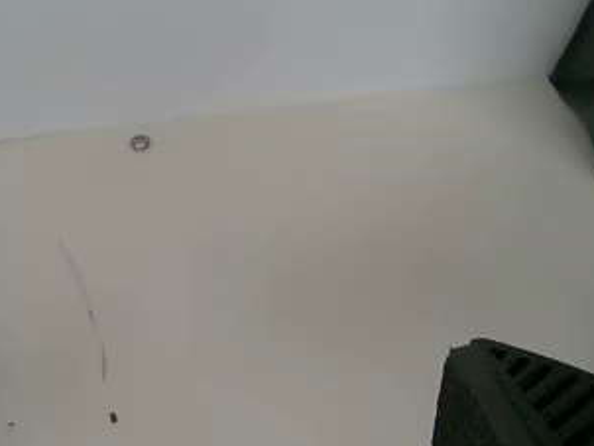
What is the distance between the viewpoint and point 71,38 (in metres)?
0.48

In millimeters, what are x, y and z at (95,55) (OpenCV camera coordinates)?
(-130, -107, 494)

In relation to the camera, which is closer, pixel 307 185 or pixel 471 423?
pixel 471 423

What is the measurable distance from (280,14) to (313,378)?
0.23 metres

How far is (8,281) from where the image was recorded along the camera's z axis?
0.47 m

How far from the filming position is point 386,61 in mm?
566

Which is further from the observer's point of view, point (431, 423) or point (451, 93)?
point (451, 93)

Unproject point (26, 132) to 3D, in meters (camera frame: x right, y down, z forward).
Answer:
(-0.188, -0.063, 0.525)

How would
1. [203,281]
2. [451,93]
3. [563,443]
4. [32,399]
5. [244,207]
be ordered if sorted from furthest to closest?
1. [451,93]
2. [244,207]
3. [203,281]
4. [32,399]
5. [563,443]

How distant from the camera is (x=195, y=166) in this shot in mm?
533

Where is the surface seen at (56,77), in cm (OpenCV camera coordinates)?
(-15.7, -9.5, 49.7)

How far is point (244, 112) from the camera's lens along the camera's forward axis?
566mm

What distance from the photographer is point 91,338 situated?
1.470 ft

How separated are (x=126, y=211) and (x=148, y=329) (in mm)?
90

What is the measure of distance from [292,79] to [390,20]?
0.08 meters

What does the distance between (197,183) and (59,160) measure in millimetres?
97

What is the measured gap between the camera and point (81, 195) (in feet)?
1.67

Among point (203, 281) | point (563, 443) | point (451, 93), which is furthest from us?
point (451, 93)

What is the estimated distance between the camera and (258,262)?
1.615 feet

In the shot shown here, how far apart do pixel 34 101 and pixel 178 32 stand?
10.7cm

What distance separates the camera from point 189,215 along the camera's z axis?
50.8cm

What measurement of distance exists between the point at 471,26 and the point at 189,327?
0.29 meters
